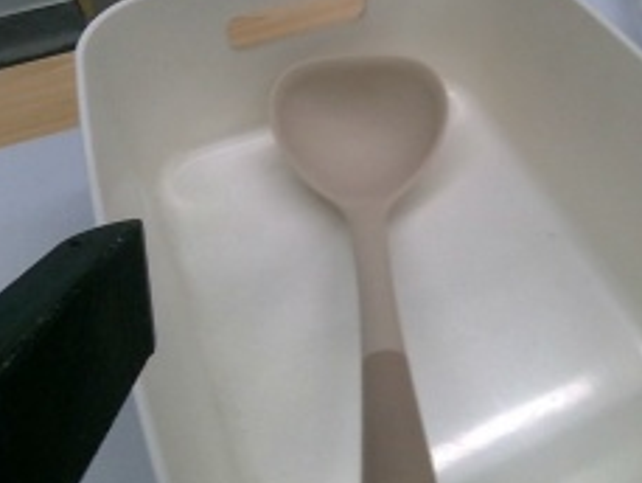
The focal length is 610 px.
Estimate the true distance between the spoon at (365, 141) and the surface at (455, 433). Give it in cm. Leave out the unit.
14.5
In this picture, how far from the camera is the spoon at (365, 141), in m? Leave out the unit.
0.306
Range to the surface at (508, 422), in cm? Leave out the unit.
24.2
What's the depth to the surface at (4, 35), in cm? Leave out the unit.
130.4
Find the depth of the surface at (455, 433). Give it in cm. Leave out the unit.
24.2
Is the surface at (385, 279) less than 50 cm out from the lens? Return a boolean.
true
